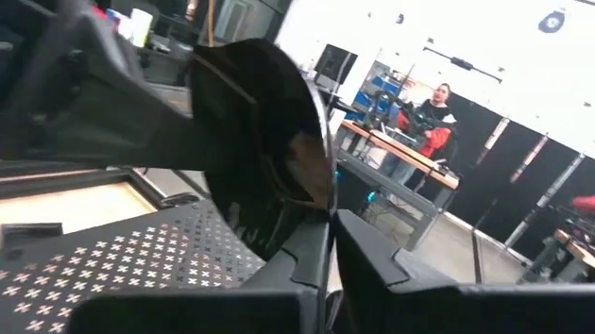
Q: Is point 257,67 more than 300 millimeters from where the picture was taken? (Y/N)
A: N
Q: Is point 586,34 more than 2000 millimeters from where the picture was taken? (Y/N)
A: Y
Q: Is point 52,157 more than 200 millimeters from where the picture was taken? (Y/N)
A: N
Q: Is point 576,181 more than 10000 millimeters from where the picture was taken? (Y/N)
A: N
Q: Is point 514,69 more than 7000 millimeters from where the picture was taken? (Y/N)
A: N
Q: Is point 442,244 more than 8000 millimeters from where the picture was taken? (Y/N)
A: N
